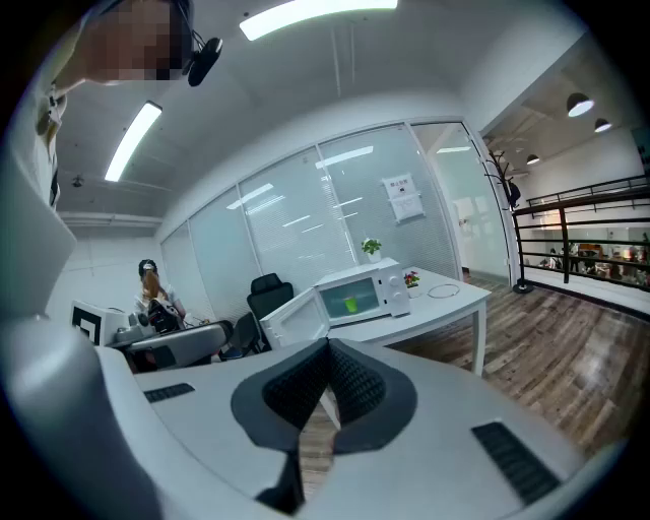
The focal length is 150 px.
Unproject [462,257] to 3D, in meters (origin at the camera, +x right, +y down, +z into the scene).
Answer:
(1.642, -0.042, 1.490)

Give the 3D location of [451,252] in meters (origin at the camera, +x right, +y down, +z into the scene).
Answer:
(1.437, -0.098, 1.475)

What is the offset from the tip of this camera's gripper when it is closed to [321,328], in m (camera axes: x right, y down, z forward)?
(-0.017, 0.305, 0.667)

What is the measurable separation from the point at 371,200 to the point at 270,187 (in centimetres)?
120.5

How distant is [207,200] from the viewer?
186.1 cm

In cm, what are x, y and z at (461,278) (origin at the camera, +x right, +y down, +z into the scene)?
(159.5, 21.1, 145.8)

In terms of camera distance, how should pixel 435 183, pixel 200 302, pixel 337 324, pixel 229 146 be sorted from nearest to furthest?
pixel 337 324
pixel 435 183
pixel 229 146
pixel 200 302

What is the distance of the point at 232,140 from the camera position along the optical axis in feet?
5.698

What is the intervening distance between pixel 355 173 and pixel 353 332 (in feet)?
5.222

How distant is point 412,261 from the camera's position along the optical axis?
1.559 metres

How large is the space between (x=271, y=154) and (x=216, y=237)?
4.443ft

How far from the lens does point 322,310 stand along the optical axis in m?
0.815

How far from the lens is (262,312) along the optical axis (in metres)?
1.644

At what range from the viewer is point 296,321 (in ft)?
2.026

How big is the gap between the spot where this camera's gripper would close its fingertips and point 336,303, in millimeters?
756

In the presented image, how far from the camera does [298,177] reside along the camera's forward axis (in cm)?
166.0

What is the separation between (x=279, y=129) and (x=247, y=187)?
0.900 metres

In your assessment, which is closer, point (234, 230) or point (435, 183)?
point (435, 183)

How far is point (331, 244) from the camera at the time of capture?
1676mm

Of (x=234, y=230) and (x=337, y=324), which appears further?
(x=234, y=230)

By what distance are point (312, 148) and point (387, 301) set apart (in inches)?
72.49

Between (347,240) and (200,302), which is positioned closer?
(347,240)

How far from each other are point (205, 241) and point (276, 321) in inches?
88.05

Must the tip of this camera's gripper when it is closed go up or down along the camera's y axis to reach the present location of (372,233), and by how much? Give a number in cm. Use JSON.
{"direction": "up", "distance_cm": 35.2}

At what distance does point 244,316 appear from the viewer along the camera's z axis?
1584mm

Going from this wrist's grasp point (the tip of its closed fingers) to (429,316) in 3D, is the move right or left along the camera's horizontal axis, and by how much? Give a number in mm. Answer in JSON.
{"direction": "right", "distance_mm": 477}

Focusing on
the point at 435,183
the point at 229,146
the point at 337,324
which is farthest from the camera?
the point at 229,146
